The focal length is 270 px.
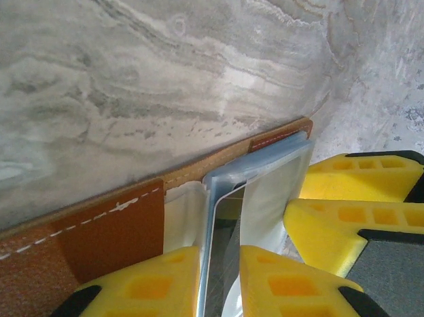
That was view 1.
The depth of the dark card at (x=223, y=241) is 99 mm.
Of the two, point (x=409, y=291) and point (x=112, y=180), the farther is point (x=409, y=291).
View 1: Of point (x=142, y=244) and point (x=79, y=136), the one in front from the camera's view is point (x=79, y=136).
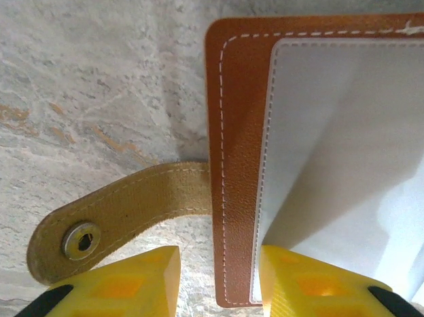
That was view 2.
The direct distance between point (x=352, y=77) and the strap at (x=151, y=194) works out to 66 mm.
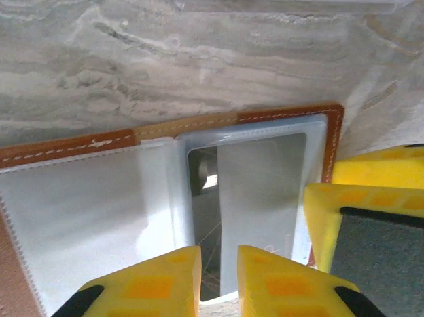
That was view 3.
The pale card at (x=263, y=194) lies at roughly 121 mm from the camera.
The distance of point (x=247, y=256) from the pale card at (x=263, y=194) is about 46 mm.
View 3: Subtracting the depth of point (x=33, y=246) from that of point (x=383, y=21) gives 32 mm.
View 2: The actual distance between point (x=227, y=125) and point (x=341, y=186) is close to 39 mm.
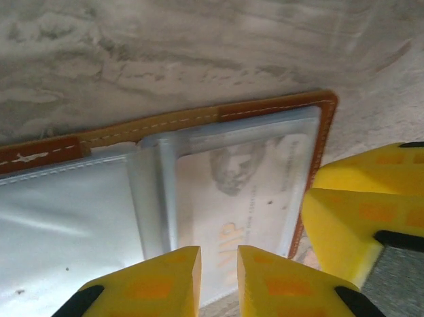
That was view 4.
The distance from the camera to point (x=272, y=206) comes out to 119 mm.
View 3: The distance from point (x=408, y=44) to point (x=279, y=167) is 94 mm.
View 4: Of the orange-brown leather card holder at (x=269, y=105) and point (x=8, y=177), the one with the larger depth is the orange-brown leather card holder at (x=269, y=105).
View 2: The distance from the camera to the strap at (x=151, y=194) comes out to 87 mm.
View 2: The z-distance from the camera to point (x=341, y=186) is 78 mm.
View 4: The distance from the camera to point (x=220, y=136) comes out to 89 mm.
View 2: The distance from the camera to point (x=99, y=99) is 83 mm.
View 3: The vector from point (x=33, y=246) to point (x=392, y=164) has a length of 151 mm.
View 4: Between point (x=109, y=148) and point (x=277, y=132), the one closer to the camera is point (x=109, y=148).
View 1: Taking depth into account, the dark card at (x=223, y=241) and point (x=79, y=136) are 65 mm apart.
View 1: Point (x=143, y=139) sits 65 mm from the camera.
